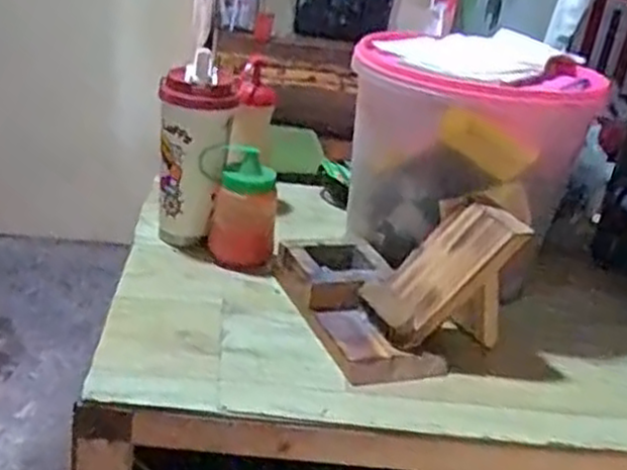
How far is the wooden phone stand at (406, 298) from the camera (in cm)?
73.9
